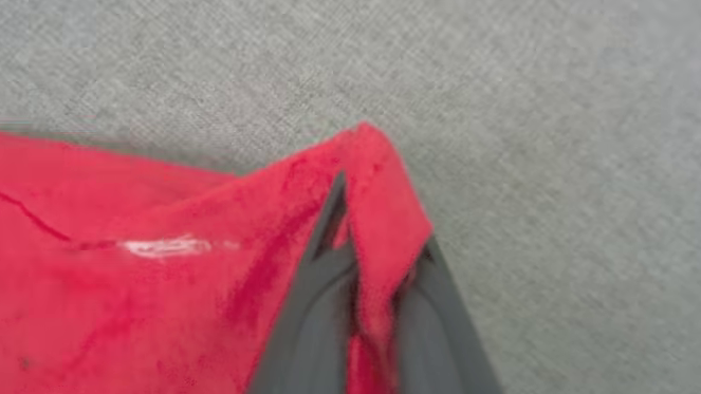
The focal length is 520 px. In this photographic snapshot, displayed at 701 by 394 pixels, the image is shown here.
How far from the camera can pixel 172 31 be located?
0.518ft

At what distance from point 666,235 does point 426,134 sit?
8.8 centimetres

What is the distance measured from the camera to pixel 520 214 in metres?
0.165

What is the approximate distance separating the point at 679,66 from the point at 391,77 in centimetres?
10.5

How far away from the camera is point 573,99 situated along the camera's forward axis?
169mm

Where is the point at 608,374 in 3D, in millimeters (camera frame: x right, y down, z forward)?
(83, 57, 167)

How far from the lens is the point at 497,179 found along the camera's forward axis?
0.165 m

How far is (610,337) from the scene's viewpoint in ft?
0.548

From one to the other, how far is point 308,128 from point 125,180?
55 mm

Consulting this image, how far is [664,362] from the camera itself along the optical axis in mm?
169

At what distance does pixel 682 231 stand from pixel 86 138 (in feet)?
0.636

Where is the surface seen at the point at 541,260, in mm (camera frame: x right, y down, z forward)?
(61, 20, 165)

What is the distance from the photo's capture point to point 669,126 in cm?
17.3

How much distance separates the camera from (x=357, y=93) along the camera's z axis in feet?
0.531

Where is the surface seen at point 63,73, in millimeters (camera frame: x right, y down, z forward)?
(-87, -38, 155)

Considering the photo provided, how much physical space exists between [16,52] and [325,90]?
94 millimetres

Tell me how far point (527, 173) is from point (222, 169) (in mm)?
96

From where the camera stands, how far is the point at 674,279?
0.557ft
